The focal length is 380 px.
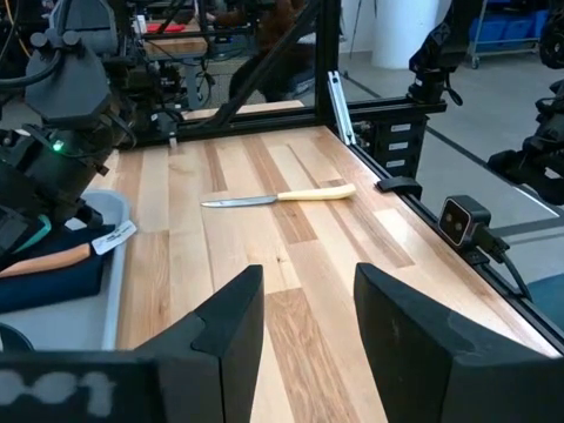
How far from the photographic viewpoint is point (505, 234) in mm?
1897

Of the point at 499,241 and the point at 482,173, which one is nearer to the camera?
the point at 499,241

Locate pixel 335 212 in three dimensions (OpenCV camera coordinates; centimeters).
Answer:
(7.2, 0.1, 51.7)

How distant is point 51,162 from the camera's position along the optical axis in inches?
13.69

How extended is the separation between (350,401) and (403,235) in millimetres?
234

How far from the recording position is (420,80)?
0.837 meters

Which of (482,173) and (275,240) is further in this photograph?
(482,173)

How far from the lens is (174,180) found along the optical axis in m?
0.604

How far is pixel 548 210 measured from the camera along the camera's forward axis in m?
2.061

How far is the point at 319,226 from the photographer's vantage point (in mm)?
491

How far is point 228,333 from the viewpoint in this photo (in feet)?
0.215

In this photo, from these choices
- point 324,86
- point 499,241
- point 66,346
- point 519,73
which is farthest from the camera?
point 519,73

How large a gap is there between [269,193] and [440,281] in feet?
0.876

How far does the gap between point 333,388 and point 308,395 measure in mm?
21

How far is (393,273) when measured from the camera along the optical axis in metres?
0.412

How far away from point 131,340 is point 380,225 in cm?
31.8

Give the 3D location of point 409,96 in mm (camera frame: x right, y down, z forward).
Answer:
(288, -259, 863)
